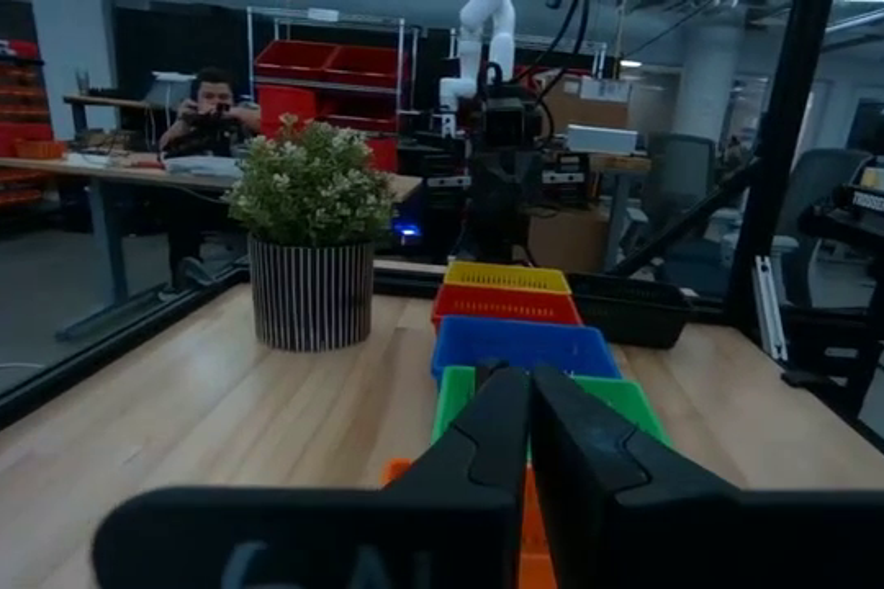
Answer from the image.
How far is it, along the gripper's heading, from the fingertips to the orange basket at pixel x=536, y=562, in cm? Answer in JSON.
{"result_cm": 15.1}

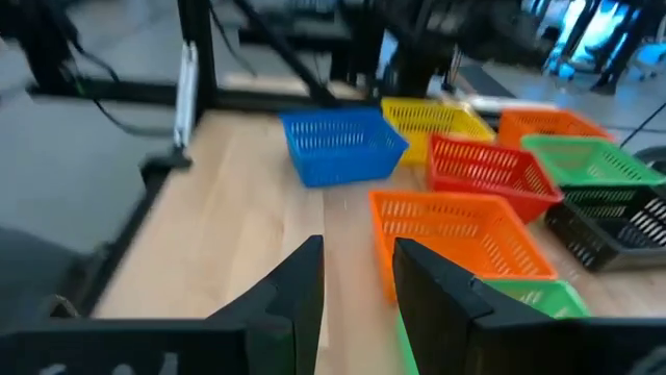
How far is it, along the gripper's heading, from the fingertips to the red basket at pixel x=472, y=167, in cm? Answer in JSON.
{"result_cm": 36.8}

